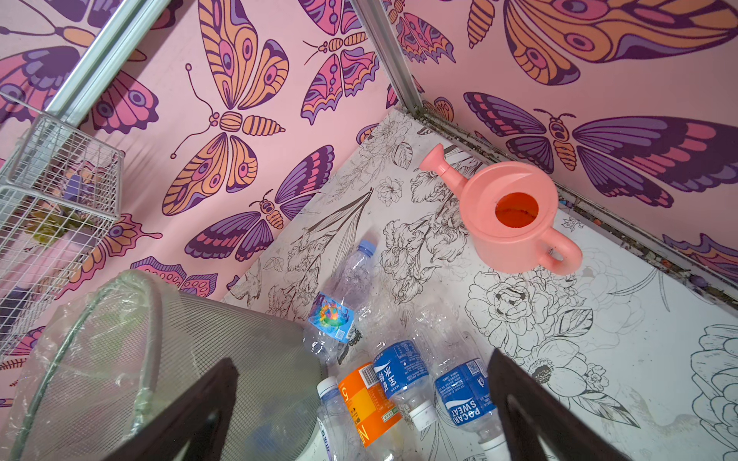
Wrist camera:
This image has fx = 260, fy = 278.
Q: What distance separates pixel 234,310 from the camera, in cm?
A: 36.4 cm
Q: What depth does the camera see pixel 403,28 at, in cm?
A: 44.7 cm
Q: Pixel 273,256 closer than pixel 331,59? True or false?
A: False
